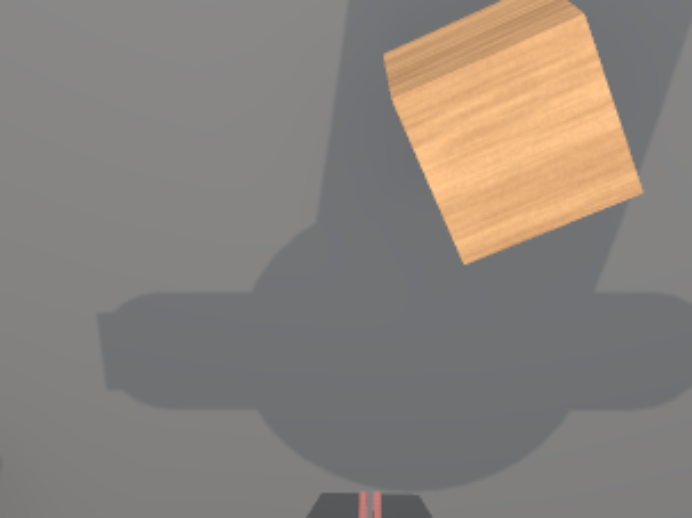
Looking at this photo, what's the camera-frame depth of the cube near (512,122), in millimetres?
165 millimetres.
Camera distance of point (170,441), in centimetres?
23.6 centimetres.
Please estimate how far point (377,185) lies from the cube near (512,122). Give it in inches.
1.9 inches.
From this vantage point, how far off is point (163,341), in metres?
0.224 metres.
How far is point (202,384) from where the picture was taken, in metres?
0.229 metres.
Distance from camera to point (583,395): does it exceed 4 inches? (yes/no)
Yes.
